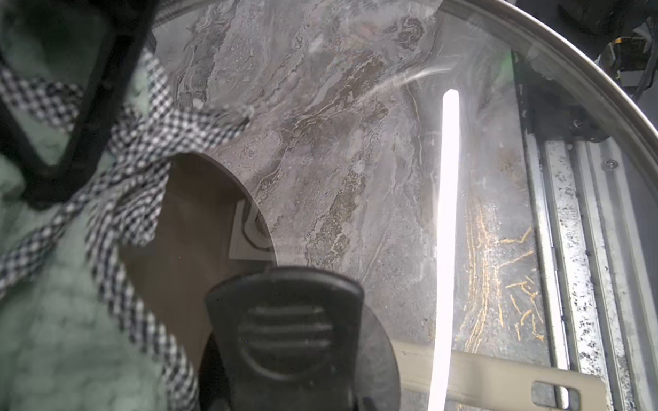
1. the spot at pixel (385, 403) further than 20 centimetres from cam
No.
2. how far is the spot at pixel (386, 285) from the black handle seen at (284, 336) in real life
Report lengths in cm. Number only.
30
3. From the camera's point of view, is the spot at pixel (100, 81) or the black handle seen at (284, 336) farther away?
spot at pixel (100, 81)
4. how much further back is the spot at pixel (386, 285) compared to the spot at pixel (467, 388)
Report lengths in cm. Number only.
14
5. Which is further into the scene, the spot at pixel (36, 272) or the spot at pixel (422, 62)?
spot at pixel (422, 62)
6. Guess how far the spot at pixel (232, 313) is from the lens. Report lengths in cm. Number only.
8
